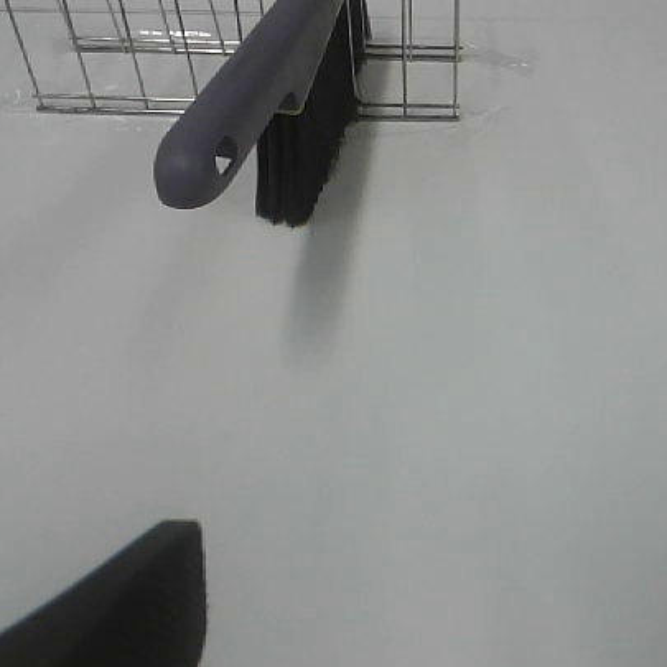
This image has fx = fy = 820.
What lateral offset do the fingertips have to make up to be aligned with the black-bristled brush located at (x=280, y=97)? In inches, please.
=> 2.9 inches to the left.
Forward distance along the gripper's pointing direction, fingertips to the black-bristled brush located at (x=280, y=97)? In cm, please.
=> The black-bristled brush located at (x=280, y=97): 31.0 centimetres.
